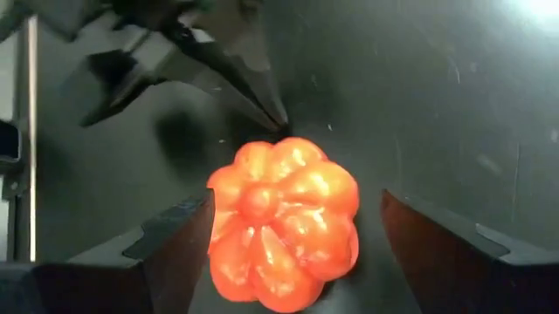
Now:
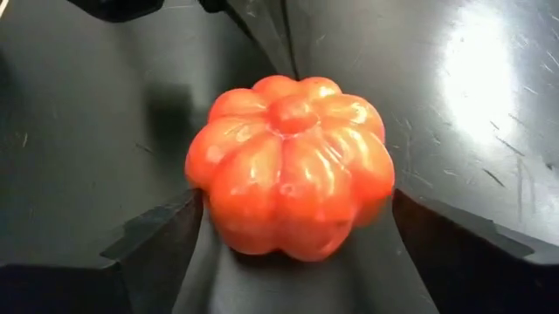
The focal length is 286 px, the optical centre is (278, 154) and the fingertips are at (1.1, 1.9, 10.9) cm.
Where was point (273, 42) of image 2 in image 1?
[242, 101]
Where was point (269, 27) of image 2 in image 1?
[234, 93]
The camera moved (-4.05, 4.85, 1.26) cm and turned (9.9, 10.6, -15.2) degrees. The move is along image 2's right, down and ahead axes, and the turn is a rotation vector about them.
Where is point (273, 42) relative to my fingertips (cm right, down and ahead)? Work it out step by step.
Match in image 1: (242, 101)
Lens distortion: small
With the camera's turn undone = (242, 101) rotated by (-9.9, -10.6, 15.2) degrees = (197, 135)
Parallax in y = 135 - 42 = 93 px
Pixels from centre = 135 - 154 = -19 px
Depth = (focal length * move down - pixels from centre * move ahead) / parallax = (286 * 4.85 - (-19) * 1.26) / 93 = (1387.1 - (-23.94)) / 93 = 1411.04 / 93 = 15.2 cm
Right of the camera = (x - centre x) * depth / focal length = (273 - 278) * 15.2 / 286 = -0.3 cm
Down from the camera = (y - centre y) * depth / focal length = (42 - 154) * 15.2 / 286 = -6.0 cm
Offset = (right, down, depth) - fingertips = (-0.3, -6.0, 15.2) - (1.1, 1.9, 10.9) = (-1.4, -7.9, 4.3) cm
Between the fingers? no
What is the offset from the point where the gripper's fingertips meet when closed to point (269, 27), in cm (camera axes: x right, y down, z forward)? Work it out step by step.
Match in image 1: (234, 93)
Lens distortion: small
With the camera's turn undone = (234, 93) rotated by (-9.9, -10.6, 15.2) degrees = (192, 125)
Parallax in y = 125 - 27 = 98 px
Pixels from centre = 125 - 154 = -29 px
Depth = (focal length * move down - pixels from centre * move ahead) / parallax = (286 * 4.85 - (-29) * 1.26) / 98 = (1387.1 - (-36.54)) / 98 = 1423.64 / 98 = 14.5 cm
Right of the camera = (x - centre x) * depth / focal length = (269 - 278) * 14.5 / 286 = -0.5 cm
Down from the camera = (y - centre y) * depth / focal length = (27 - 154) * 14.5 / 286 = -6.4 cm
Offset = (right, down, depth) - fingertips = (-0.5, -6.4, 14.5) - (1.1, 1.9, 10.9) = (-1.6, -8.3, 3.6) cm
Between the fingers? no
